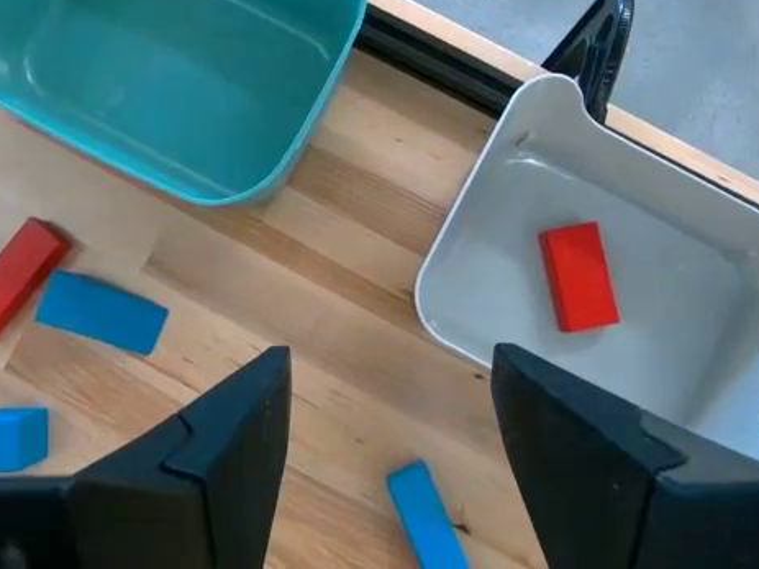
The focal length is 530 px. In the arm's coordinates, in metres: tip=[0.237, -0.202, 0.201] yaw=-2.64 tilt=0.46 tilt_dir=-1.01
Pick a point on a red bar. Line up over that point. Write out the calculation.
Red bar: pixel (7, 281)
Where the gripper would land: (373, 342)
Gap right in the picture ≈ -0.211 m
Gap up in the picture ≈ 0.034 m
Picture right, in the arm's axes = (cos(yaw), sin(yaw)) = (cos(-2.64), sin(-2.64)) = (-0.877, -0.481)
Picture up, in the arm's axes = (-sin(yaw), cos(yaw)) = (0.481, -0.877)
Move = gap right × picture right + gap up × picture up = -0.211 × (-0.877, -0.481) + 0.034 × (0.481, -0.877) = (0.201, 0.072) m
Goal = tip + move = (0.237, -0.202) + (0.201, 0.072) = (0.438, -0.130) m
Distance to move = √(0.201² + 0.072²) = 0.214 m
Already lined up (within 0.02 m)? 0.214 ≥ 0.02, so no
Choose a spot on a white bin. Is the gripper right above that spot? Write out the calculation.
White bin: pixel (666, 307)
Where the gripper would land: (373, 342)
Gap right in the picture ≈ 0.179 m
Gap up in the picture ≈ 0.022 m
Picture right, in the arm's axes = (cos(yaw), sin(yaw)) = (cos(-2.64), sin(-2.64)) = (-0.877, -0.481)
Picture up, in the arm's axes = (-sin(yaw), cos(yaw)) = (0.481, -0.877)
Move = gap right × picture right + gap up × picture up = 0.179 × (-0.877, -0.481) + 0.022 × (0.481, -0.877) = (-0.146, -0.105) m
Goal = tip + move = (0.237, -0.202) + (-0.146, -0.105) = (0.091, -0.307) m
Distance to move = √((-0.146)² + (-0.105)²) = 0.180 m
Lined up (within 0.02 m)? 0.180 ≥ 0.02, so no
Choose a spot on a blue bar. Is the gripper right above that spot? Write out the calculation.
Blue bar: pixel (102, 312)
Where the gripper would land: (373, 342)
Gap right in the picture ≈ -0.156 m
Gap up in the picture ≈ 0.016 m
Picture right, in the arm's axes = (cos(yaw), sin(yaw)) = (cos(-2.64), sin(-2.64)) = (-0.877, -0.481)
Picture up, in the arm's axes = (-sin(yaw), cos(yaw)) = (0.481, -0.877)
Move = gap right × picture right + gap up × picture up = -0.156 × (-0.877, -0.481) + 0.016 × (0.481, -0.877) = (0.145, 0.061) m
Goal = tip + move = (0.237, -0.202) + (0.145, 0.061) = (0.382, -0.141) m
Distance to move = √(0.145² + 0.061²) = 0.157 m
Lined up (within 0.02 m)? 0.157 ≥ 0.02, so no
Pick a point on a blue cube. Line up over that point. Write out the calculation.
Blue cube: pixel (4, 438)
Where the gripper would land: (373, 342)
Gap right in the picture ≈ -0.201 m
Gap up in the picture ≈ -0.053 m
Picture right, in the arm's axes = (cos(yaw), sin(yaw)) = (cos(-2.64), sin(-2.64)) = (-0.877, -0.481)
Picture up, in the arm's axes = (-sin(yaw), cos(yaw)) = (0.481, -0.877)
Move = gap right × picture right + gap up × picture up = -0.201 × (-0.877, -0.481) + (-0.053) × (0.481, -0.877) = (0.151, 0.143) m
Goal = tip + move = (0.237, -0.202) + (0.151, 0.143) = (0.388, -0.059) m
Distance to move = √(0.151² + 0.143²) = 0.208 m
Already lined up (within 0.02 m)? 0.208 ≥ 0.02, so no
